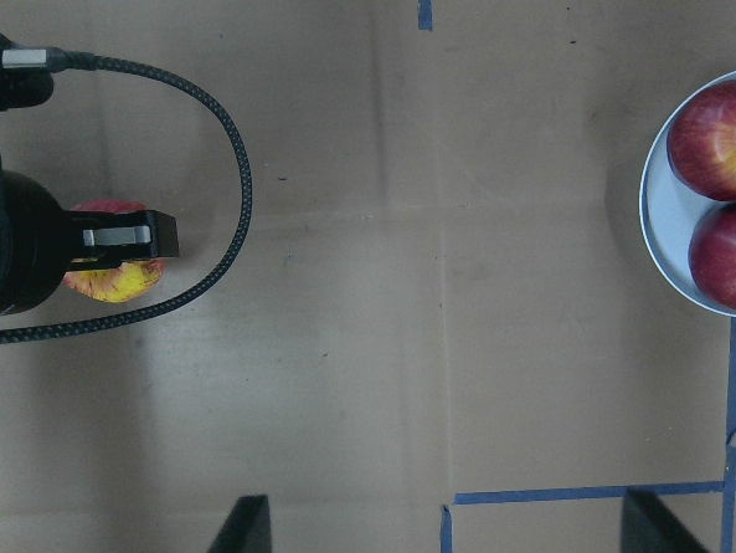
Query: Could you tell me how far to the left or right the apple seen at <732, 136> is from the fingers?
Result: right 0.198 m
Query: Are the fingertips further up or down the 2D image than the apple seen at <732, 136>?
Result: down
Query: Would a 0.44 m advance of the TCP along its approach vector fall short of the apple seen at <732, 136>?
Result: no
